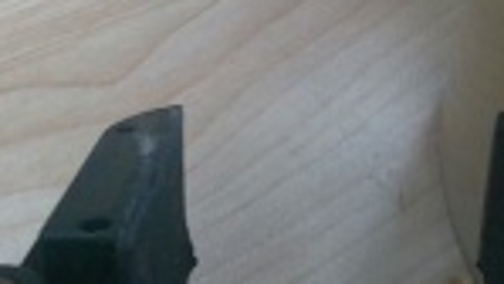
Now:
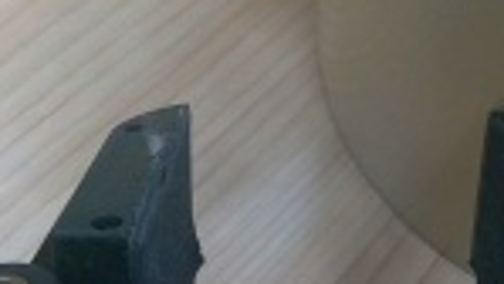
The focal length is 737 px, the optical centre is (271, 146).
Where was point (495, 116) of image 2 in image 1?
on the gripper
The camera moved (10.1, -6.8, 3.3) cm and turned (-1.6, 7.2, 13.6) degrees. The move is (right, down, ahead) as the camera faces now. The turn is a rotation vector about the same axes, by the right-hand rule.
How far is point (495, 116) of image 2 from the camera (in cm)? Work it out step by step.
Match in image 1: it moves with the camera, so can't triangulate
Depth by eye ≈ 9.7 cm
